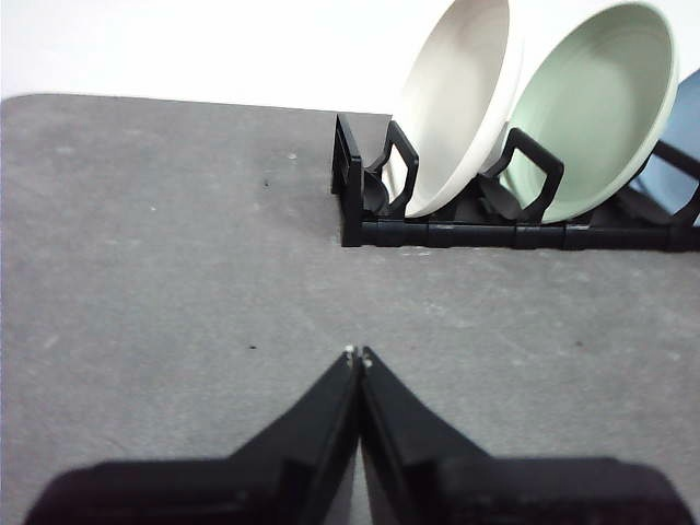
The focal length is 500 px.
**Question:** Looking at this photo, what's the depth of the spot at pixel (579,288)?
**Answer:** about 40.4 cm

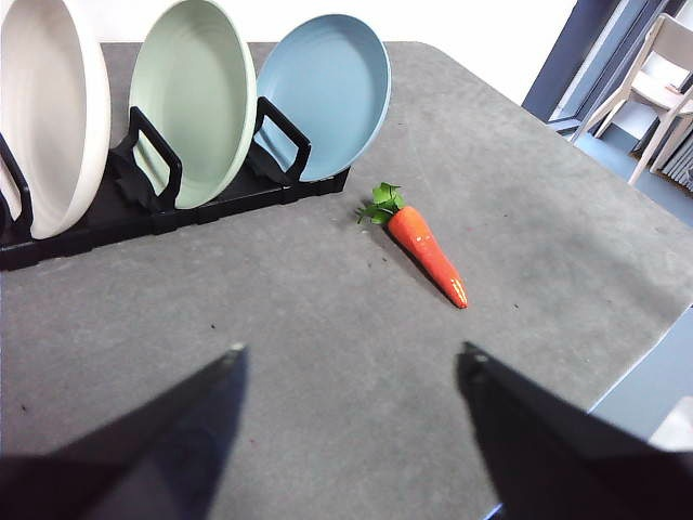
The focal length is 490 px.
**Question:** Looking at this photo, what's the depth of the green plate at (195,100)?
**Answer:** about 51.8 cm

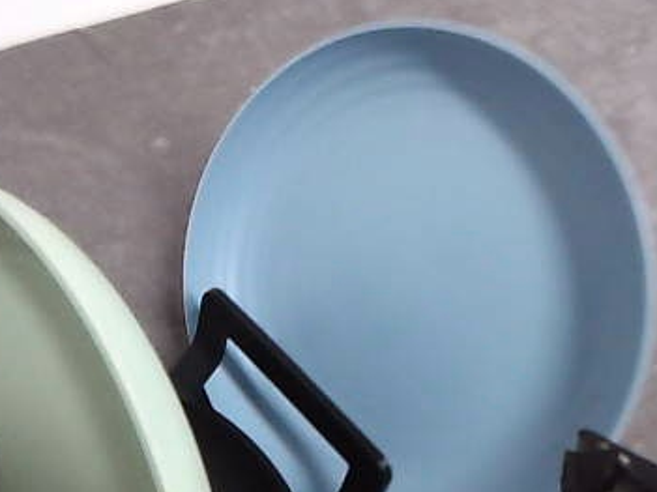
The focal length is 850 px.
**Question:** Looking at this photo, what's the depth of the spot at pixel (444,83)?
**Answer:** about 33.9 cm

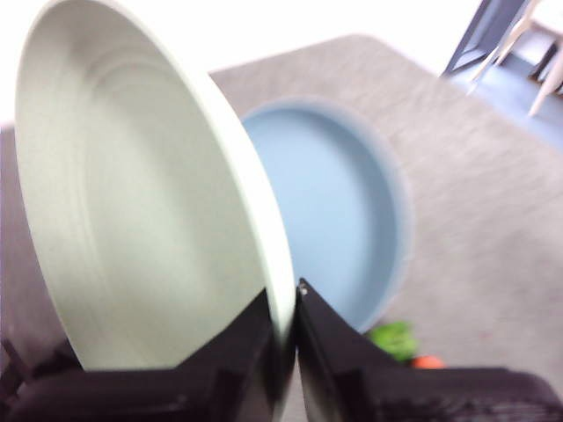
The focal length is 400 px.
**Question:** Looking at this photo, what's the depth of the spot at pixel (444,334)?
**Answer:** about 40.9 cm

